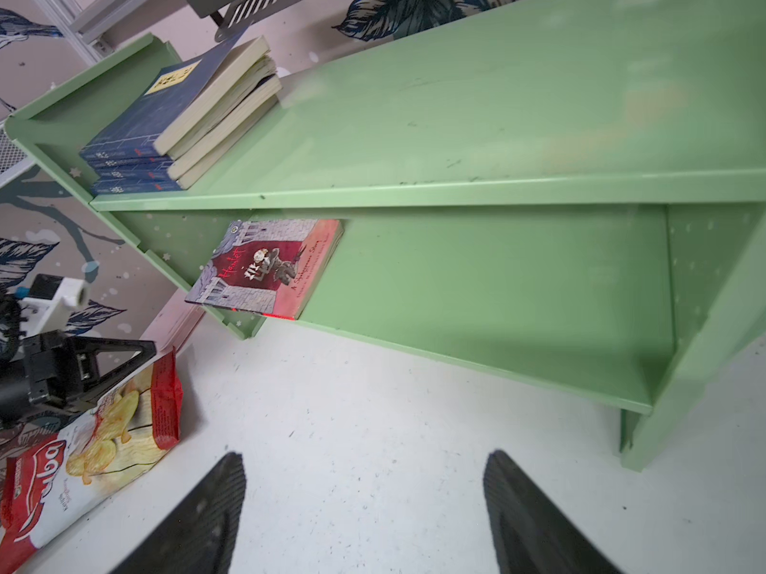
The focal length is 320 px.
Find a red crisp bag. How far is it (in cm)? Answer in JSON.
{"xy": [68, 473], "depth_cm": 42.5}
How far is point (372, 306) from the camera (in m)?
0.31
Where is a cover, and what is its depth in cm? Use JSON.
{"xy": [259, 276], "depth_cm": 39.5}
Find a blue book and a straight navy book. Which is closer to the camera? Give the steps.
Blue book: pixel (106, 186), depth ≈ 32.2 cm
Straight navy book: pixel (125, 140), depth ≈ 26.1 cm
Compare the depths: 26.1 < 32.2
Closer to the camera: straight navy book
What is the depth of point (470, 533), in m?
0.28
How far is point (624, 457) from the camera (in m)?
0.25
